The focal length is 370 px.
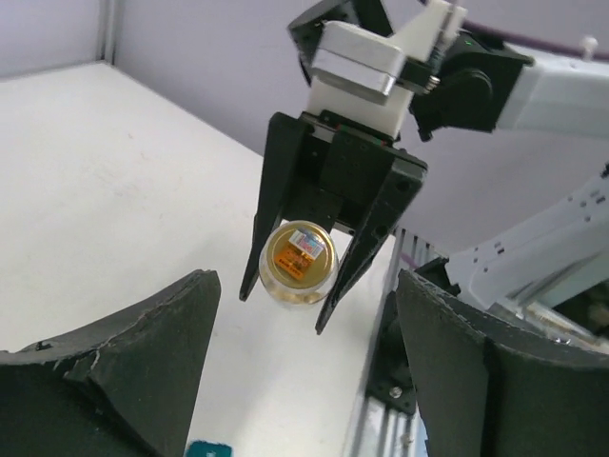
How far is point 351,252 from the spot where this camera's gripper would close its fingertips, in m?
0.097

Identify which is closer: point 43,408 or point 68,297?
point 43,408

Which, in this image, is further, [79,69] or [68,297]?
[79,69]

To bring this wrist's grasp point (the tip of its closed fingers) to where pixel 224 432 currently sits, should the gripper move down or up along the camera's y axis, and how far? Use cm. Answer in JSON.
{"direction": "down", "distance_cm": 17.9}

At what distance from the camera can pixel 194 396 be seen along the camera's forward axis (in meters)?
0.124

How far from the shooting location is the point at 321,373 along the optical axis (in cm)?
45.8

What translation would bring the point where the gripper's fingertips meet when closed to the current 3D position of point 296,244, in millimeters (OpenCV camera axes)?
(-5, -11, 56)

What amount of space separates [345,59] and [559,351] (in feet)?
0.517

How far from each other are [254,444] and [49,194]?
0.395 meters

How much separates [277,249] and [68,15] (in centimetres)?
74.3

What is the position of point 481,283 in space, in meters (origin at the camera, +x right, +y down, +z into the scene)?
(0.199, 0.057, 0.419)

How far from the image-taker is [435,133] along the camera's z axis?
677 mm

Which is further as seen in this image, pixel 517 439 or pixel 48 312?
pixel 48 312

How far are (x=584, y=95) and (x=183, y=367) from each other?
0.335 meters

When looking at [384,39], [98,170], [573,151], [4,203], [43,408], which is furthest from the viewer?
[573,151]

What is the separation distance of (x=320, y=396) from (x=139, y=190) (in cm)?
38.0

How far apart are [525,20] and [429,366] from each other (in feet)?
2.116

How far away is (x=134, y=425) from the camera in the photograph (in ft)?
0.261

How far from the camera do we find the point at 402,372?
0.499 meters

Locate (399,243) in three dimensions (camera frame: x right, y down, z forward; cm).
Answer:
(18.9, 2.2, 74.9)

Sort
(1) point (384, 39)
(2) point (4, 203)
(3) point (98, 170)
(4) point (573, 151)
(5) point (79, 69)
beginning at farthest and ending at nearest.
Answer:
1. (5) point (79, 69)
2. (4) point (573, 151)
3. (3) point (98, 170)
4. (2) point (4, 203)
5. (1) point (384, 39)

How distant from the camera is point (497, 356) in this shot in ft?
0.226

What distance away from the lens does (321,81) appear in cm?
20.4

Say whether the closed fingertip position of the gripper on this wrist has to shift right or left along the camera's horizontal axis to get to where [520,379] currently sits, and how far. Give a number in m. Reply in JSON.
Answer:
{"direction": "right", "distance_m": 0.036}

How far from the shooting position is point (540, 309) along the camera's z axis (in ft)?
2.555

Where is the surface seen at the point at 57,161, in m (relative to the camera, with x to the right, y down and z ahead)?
(-0.349, -0.100, 0.520)

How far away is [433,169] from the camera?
0.713 meters
